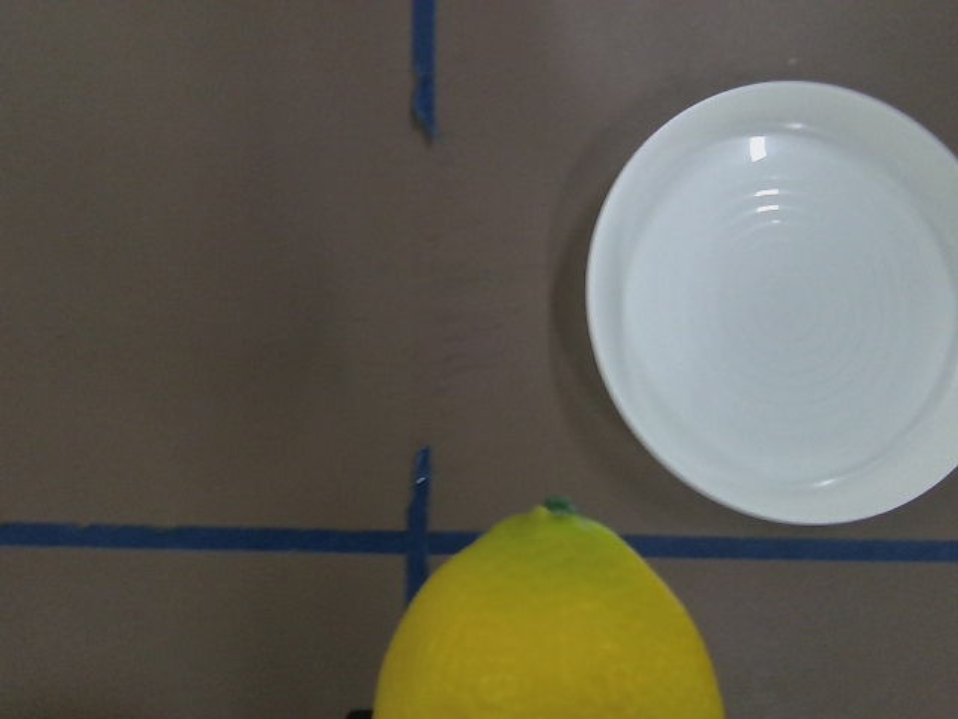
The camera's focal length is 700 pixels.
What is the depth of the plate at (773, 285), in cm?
29.1
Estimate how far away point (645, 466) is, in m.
0.300
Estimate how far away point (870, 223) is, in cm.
30.5
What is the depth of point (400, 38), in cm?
29.5
